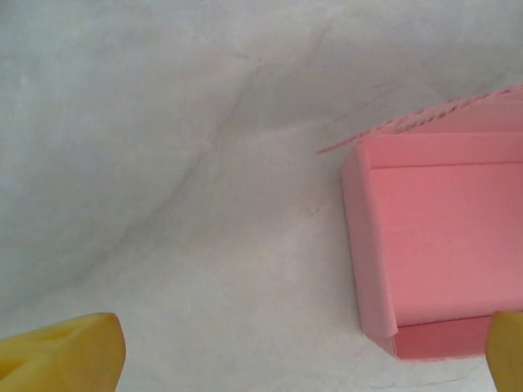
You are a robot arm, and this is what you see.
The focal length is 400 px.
Question: how much left or right till im lined up with the paper box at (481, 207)
Answer: right by 121 millimetres

Question: Let me know the depth of the paper box.
Answer: 265 millimetres

